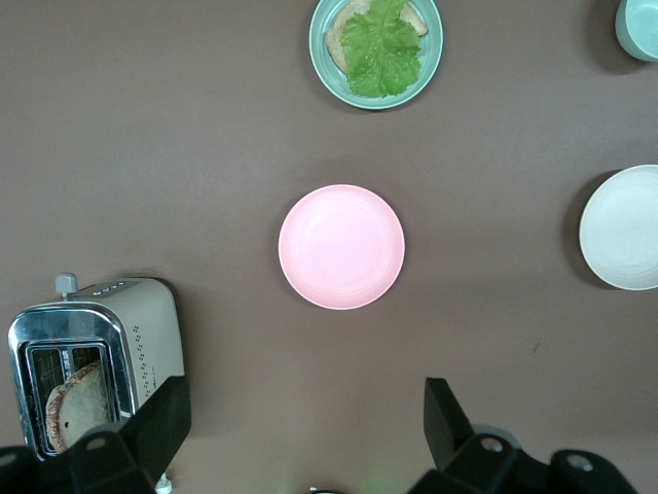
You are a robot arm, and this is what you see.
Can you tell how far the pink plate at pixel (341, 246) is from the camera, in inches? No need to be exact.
25 inches

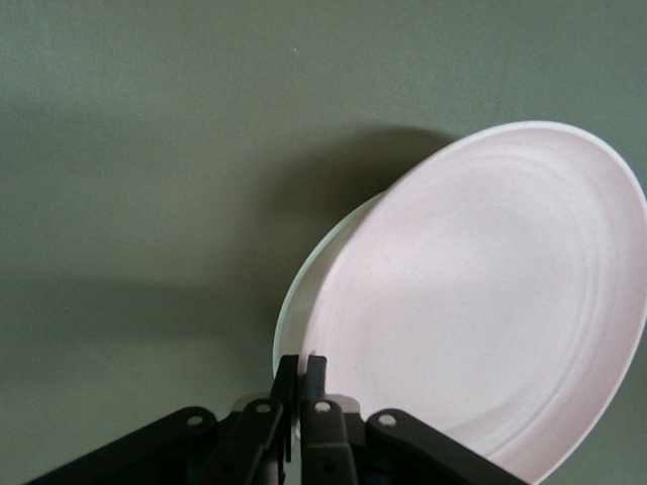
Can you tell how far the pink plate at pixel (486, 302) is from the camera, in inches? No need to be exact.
8 inches

